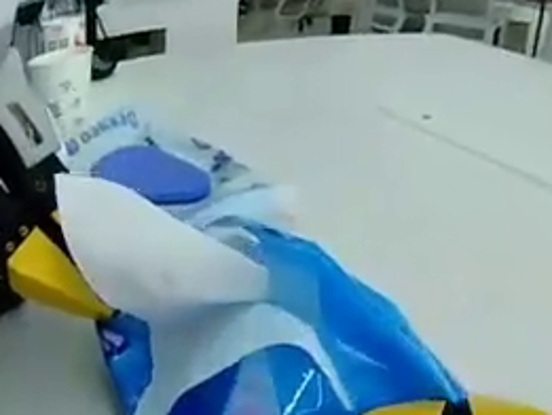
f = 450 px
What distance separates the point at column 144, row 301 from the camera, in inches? 5.3 inches from the camera.
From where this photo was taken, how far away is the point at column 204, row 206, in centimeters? 28.0 centimeters from the camera.
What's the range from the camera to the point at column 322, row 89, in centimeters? I'd say 56.9 centimeters.
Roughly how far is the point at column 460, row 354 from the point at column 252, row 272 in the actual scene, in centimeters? roughly 10.9 centimeters
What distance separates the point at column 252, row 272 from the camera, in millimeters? About 144 millimeters.
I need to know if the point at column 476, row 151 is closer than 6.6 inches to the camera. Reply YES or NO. NO
